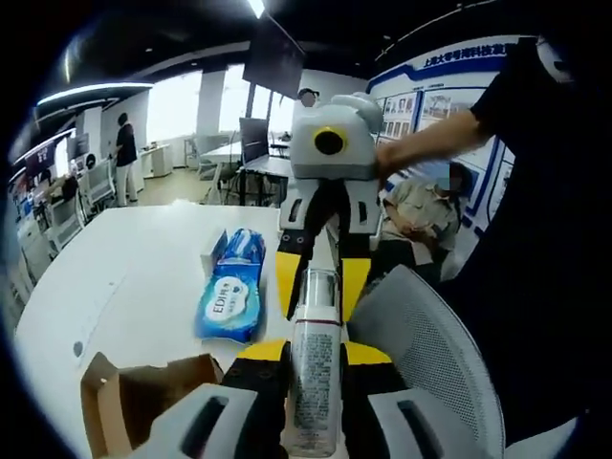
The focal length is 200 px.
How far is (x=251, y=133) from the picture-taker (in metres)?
0.822

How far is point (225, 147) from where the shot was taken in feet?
6.862

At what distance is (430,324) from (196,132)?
15.892 feet

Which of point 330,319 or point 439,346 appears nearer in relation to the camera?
point 330,319

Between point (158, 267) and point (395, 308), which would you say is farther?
point (158, 267)

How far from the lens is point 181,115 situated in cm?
288.7

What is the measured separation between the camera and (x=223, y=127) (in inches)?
134.32

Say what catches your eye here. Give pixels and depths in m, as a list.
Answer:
- white bottle [314,373]: 0.086 m

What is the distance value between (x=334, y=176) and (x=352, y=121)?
54 millimetres

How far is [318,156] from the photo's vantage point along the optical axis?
0.152m

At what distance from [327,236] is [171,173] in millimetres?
4373

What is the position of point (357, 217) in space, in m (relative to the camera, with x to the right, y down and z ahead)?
(0.034, -0.025, 0.160)

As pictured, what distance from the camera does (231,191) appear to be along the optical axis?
2317mm

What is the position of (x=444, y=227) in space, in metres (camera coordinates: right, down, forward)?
(0.782, -0.132, 1.040)

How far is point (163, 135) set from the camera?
2.960m

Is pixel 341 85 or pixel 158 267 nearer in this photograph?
pixel 158 267

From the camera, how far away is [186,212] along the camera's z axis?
65.0cm

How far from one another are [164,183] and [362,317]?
3995 millimetres
